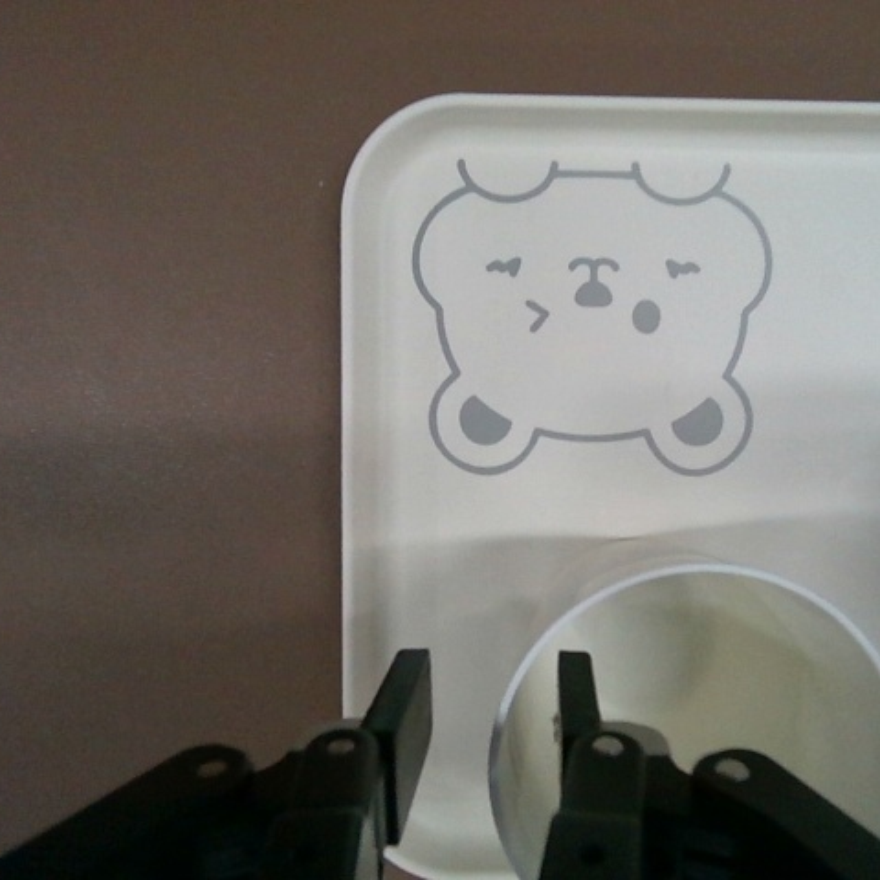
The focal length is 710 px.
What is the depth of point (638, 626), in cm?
20.9
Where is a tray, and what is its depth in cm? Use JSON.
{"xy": [792, 340], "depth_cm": 20.7}
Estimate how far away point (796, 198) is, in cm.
20.5
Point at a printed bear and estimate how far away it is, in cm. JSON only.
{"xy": [593, 294], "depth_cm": 20.6}
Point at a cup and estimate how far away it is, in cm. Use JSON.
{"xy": [719, 655], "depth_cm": 20.7}
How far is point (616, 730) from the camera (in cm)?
13.1
